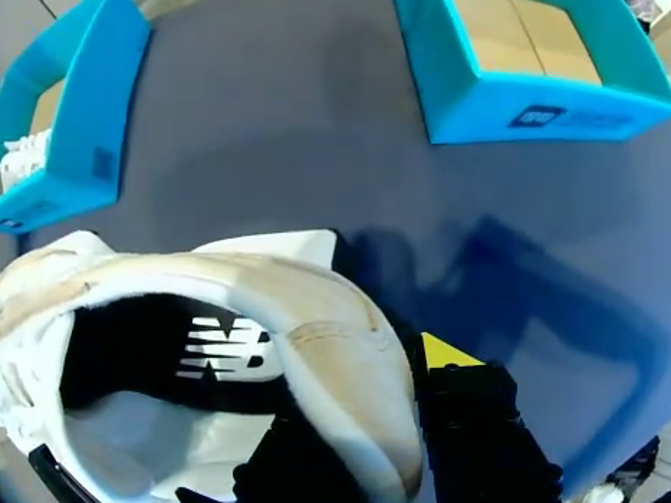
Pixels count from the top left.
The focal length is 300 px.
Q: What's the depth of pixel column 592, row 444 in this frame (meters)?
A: About 0.288 meters.
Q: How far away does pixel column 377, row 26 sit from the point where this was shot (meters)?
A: About 0.325 meters.
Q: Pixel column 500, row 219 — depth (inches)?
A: About 12.2 inches.
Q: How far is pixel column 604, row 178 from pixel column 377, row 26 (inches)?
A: About 15.9 inches.
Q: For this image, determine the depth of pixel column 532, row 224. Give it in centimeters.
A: About 30.7 centimeters.
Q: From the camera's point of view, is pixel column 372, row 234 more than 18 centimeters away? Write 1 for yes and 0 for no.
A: 1
